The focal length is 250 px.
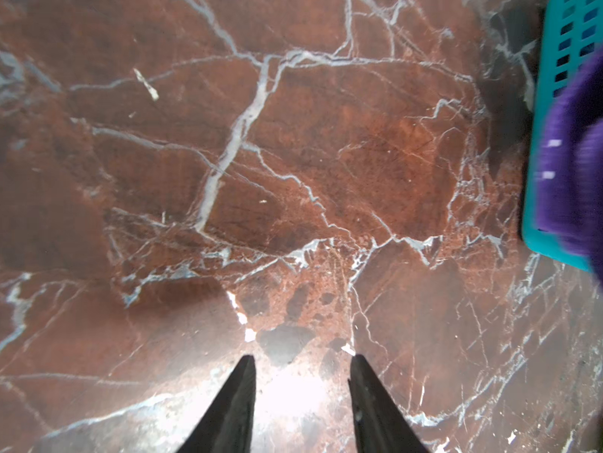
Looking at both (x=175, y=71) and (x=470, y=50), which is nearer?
(x=175, y=71)

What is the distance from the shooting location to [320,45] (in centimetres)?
13.0

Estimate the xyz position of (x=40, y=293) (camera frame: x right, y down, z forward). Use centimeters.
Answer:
(-9.6, 2.3, 9.4)

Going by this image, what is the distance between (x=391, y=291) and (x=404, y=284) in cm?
1.2

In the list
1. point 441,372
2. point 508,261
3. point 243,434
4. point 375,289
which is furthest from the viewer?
point 508,261

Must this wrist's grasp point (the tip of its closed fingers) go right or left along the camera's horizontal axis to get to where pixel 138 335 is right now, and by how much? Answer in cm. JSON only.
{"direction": "left", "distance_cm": 6.8}

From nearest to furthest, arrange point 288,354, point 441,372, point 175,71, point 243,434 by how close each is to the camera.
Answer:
point 243,434, point 175,71, point 288,354, point 441,372

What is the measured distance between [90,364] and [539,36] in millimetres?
358

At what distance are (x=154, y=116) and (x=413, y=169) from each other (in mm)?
145

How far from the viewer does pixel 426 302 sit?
0.583 ft

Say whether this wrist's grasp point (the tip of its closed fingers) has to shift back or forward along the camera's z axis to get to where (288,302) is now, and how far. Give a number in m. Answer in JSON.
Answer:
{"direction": "forward", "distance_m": 0.040}

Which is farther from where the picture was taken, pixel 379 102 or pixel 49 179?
pixel 379 102

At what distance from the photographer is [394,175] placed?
0.514ft

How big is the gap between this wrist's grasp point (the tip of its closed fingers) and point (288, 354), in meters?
0.046

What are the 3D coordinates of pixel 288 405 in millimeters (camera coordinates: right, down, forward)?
(-7, 92, 140)

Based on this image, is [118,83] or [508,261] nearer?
[118,83]

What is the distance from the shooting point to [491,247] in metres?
0.204

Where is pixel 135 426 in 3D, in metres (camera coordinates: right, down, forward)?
(-0.071, 0.080, 0.110)

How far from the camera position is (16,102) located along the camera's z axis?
3.42 inches

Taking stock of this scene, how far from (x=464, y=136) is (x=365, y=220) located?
101mm

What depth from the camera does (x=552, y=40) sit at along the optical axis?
19.4 centimetres

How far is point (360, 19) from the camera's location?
0.138 metres

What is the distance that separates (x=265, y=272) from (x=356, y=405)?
6.6 centimetres

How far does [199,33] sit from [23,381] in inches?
5.62

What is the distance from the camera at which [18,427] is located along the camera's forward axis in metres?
0.094

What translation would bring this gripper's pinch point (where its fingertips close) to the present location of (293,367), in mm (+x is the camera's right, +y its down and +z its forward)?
(-4, 21, 45)

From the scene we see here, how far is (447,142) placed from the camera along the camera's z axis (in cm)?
17.3
